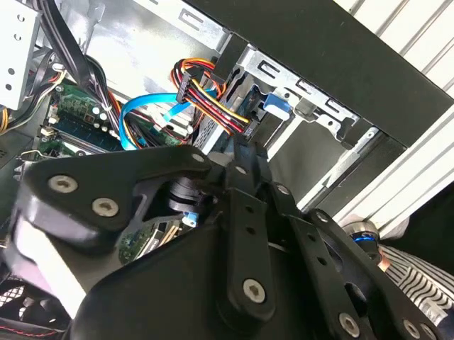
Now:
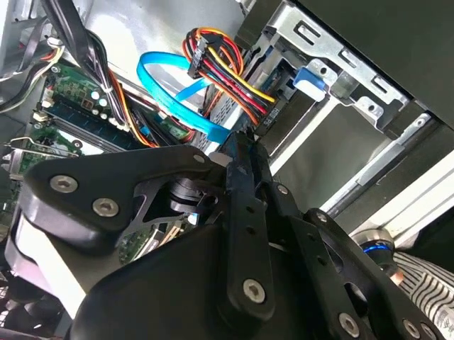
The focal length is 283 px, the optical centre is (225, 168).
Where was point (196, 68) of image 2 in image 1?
[182, 95]
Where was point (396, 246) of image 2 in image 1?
[381, 236]
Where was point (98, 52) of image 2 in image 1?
[98, 76]
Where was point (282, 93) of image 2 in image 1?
[255, 114]
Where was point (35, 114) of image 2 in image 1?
[42, 129]
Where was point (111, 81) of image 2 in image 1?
[110, 100]
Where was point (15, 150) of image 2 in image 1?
[26, 162]
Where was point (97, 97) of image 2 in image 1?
[98, 112]
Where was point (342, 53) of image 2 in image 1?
[299, 83]
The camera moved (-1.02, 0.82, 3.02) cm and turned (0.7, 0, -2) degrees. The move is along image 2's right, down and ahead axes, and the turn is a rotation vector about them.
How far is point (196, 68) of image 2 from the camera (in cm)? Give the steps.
Same point in image 1: (182, 95)
Lens distortion: small
Corrected for the turn = (182, 95) rotated by (-0.7, 0, 2) degrees = (185, 97)
Disparity in y = 97 − 68 = 29 px
Pixels from centre = 97 − 168 = -71 px
Depth = (focal length × move down − pixels from centre × move ahead) ÷ disparity = (283 × 0.82 − (-71) × 3.02) ÷ 29 = (232.06 − (-214.42)) ÷ 29 = 446.48 ÷ 29 = 15.4 cm
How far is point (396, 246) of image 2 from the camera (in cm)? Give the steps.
Same point in image 1: (381, 236)
Lens distortion: small
Corrected for the turn = (381, 236) rotated by (-0.7, 0, 2) degrees = (379, 245)
Disparity in x = 379 − 396 = -17 px
Pixels from centre = 379 − 225 = 154 px
Depth = (focal length × move right − pixels from centre × move ahead) ÷ disparity = (283 × (-1.02) − 154 × 3.02) ÷ (-17) = (-288.66 − 465.08) ÷ (-17) = -753.74 ÷ (-17) = 44.3 cm
